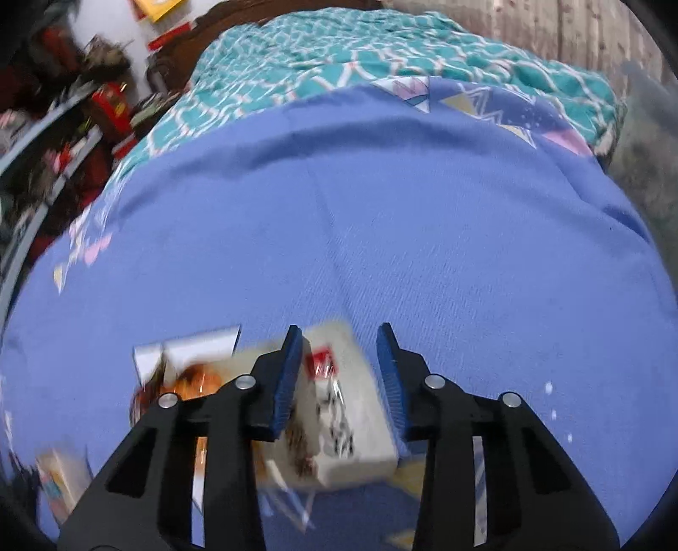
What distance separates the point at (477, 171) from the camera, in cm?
18.7
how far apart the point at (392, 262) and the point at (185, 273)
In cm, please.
14.7
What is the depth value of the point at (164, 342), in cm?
14.0
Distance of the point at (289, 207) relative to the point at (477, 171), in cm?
15.9
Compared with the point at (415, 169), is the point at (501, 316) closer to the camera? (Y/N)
Y
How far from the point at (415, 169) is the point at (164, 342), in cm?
22.9
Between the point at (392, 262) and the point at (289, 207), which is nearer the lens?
point at (392, 262)
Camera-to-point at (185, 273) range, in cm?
17.1
